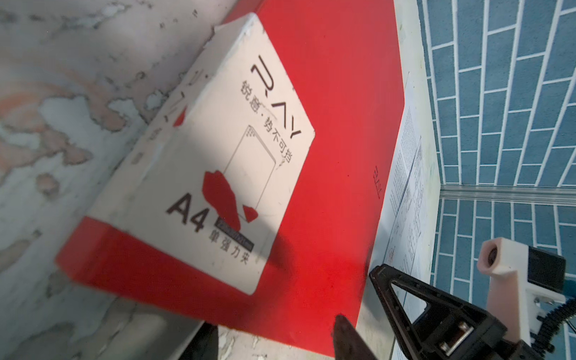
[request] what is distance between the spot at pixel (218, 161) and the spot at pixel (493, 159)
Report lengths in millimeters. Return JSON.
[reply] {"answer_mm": 831}
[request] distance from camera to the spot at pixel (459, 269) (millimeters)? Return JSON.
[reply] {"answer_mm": 710}
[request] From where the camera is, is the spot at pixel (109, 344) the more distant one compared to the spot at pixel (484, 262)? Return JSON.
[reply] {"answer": false}
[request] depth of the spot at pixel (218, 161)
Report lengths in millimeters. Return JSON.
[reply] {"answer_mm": 75}
